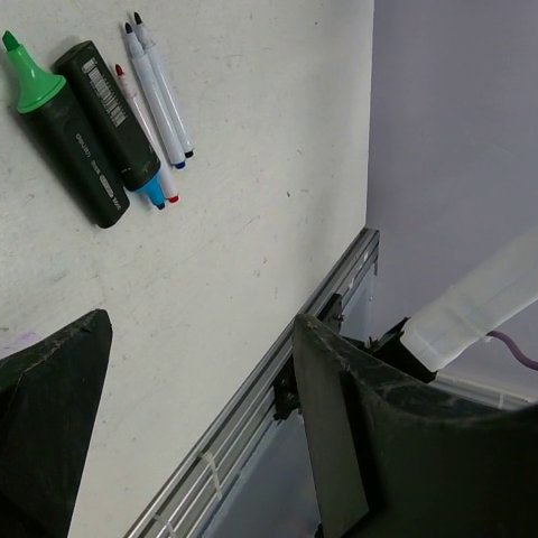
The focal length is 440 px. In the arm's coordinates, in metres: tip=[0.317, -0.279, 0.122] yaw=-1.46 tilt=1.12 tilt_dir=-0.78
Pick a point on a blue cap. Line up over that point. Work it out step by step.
Blue cap: pixel (150, 189)
Spot straight below the gripper: (10, 275)
Gap right in the image ≈ 0.086 m
Gap up in the image ≈ 0.033 m
Image right, in the arm's axes = (cos(yaw), sin(yaw)) = (cos(-1.46), sin(-1.46)) = (0.111, -0.994)
Image up, in the arm's axes = (-sin(yaw), cos(yaw)) = (0.994, 0.111)
Move = gap right · image right + gap up · image up = 0.086 · (0.111, -0.994) + 0.033 · (0.994, 0.111) = (0.042, -0.082) m
New position = tip + move = (0.317, -0.279) + (0.042, -0.082) = (0.359, -0.361) m
Distance to move = √(0.042² + (-0.082)²) = 0.092 m
Lined up before moving (within 0.02 m)? 0.092 ≥ 0.02, so no
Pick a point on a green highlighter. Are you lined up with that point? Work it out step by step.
Green highlighter: pixel (48, 107)
Spot straight below the gripper: (10, 275)
Gap right in the image ≈ 0.017 m
Gap up in the image ≈ 0.074 m
Image right, in the arm's axes = (cos(yaw), sin(yaw)) = (cos(-1.46), sin(-1.46)) = (0.111, -0.994)
Image up, in the arm's axes = (-sin(yaw), cos(yaw)) = (0.994, 0.111)
Move = gap right · image right + gap up · image up = 0.017 · (0.111, -0.994) + 0.074 · (0.994, 0.111) = (0.075, -0.009) m
New position = tip + move = (0.317, -0.279) + (0.075, -0.009) = (0.392, -0.288) m
Distance to move = √(0.075² + (-0.009)²) = 0.076 m
Lined up (within 0.02 m)? 0.076 ≥ 0.02, so no
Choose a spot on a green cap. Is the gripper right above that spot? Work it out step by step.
Green cap: pixel (40, 84)
Spot straight below the gripper: (10, 275)
Gap right in the image ≈ 0.015 m
Gap up in the image ≈ 0.083 m
Image right, in the arm's axes = (cos(yaw), sin(yaw)) = (cos(-1.46), sin(-1.46)) = (0.111, -0.994)
Image up, in the arm's axes = (-sin(yaw), cos(yaw)) = (0.994, 0.111)
Move = gap right · image right + gap up · image up = 0.015 · (0.111, -0.994) + 0.083 · (0.994, 0.111) = (0.084, -0.006) m
New position = tip + move = (0.317, -0.279) + (0.084, -0.006) = (0.401, -0.285) m
Distance to move = √(0.084² + (-0.006)²) = 0.084 m
Lined up (within 0.02 m)? 0.084 ≥ 0.02, so no
